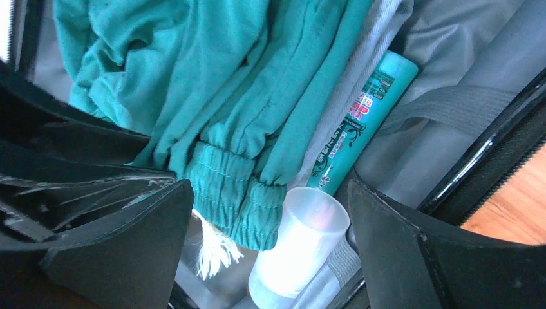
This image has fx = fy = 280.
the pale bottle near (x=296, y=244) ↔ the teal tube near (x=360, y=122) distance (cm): 9
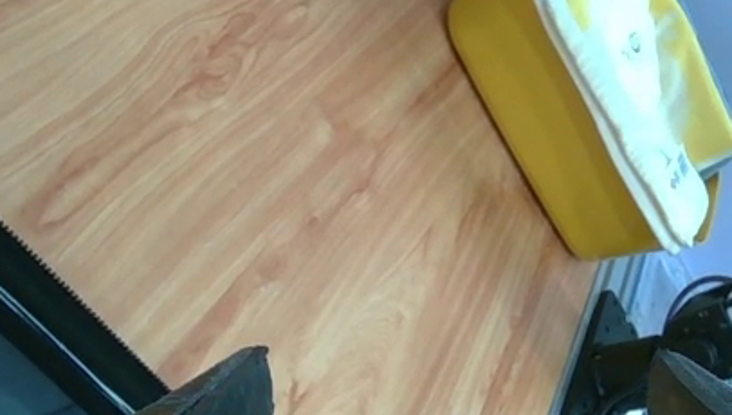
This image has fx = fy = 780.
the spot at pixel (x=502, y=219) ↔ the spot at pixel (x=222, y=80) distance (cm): 28
